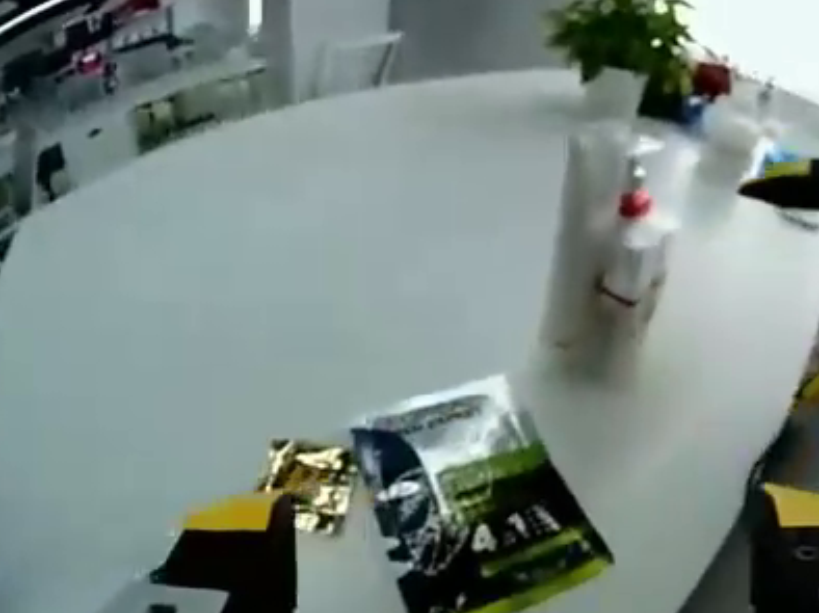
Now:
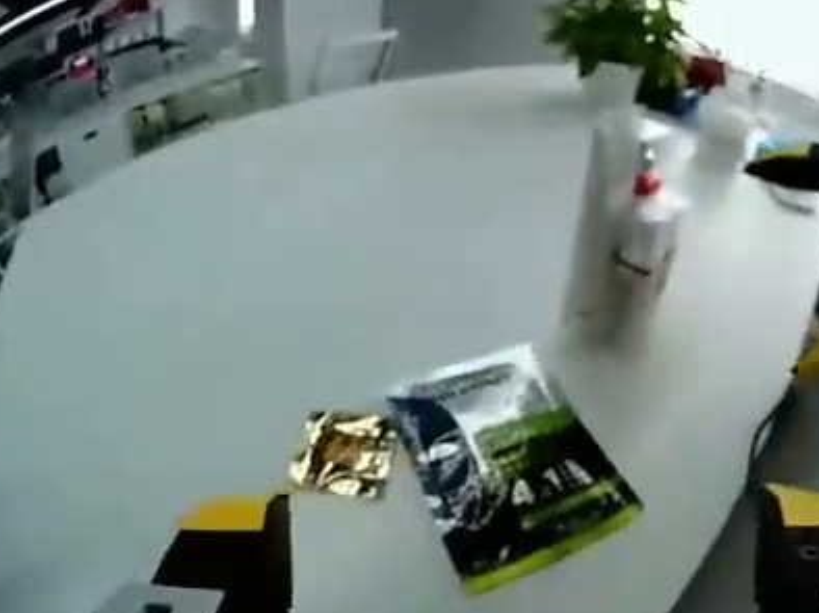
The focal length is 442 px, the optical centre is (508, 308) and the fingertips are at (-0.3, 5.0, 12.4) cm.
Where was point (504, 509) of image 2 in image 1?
[464, 555]
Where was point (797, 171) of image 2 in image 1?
[796, 189]
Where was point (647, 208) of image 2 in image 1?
[633, 232]
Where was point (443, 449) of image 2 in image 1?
[404, 488]
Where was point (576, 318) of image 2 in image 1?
[554, 349]
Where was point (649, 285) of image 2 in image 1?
[635, 315]
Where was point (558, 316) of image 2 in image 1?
[535, 346]
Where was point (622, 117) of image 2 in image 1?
[607, 131]
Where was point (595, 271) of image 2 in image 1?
[574, 299]
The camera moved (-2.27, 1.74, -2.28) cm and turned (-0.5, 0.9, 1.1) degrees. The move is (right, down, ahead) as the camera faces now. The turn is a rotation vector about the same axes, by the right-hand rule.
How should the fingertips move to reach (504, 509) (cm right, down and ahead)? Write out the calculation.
Same point in image 1: (464, 555)
Lens distortion: too large to triangulate
Depth by eye ≈ 24.0 cm
Right of the camera ≈ -0.2 cm
Down from the camera ≈ 11.7 cm
Offset = (right, down, depth) - fingertips = (-0.2, 11.7, 24.0) - (-0.3, 5.0, 12.4) = (0.1, 6.7, 11.6) cm
Would the fingertips close on that exact spot? no
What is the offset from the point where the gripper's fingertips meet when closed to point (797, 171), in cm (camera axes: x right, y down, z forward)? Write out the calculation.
Same point in image 1: (796, 189)
Lens distortion: too large to triangulate
Depth by eye ≈ 19.8 cm
Right of the camera ≈ 16.0 cm
Down from the camera ≈ -7.6 cm
Offset = (right, down, depth) - fingertips = (16.0, -7.6, 19.8) - (-0.3, 5.0, 12.4) = (16.3, -12.6, 7.4) cm
Would the fingertips close on that exact spot? no
